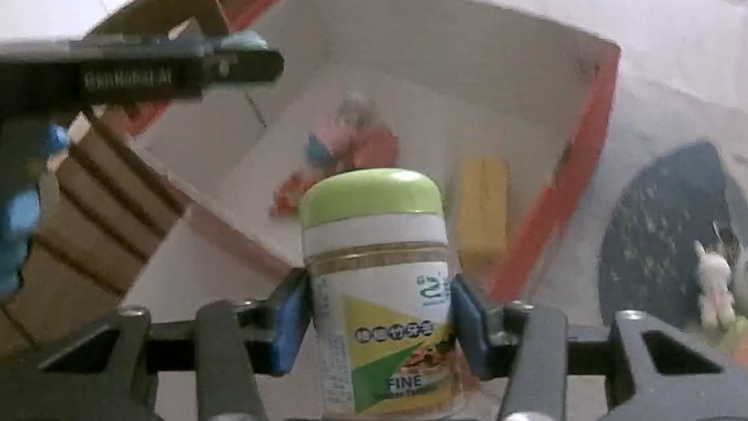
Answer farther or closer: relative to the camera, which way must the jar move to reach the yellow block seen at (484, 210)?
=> Farther.
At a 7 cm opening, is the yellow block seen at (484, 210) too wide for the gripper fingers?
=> No.
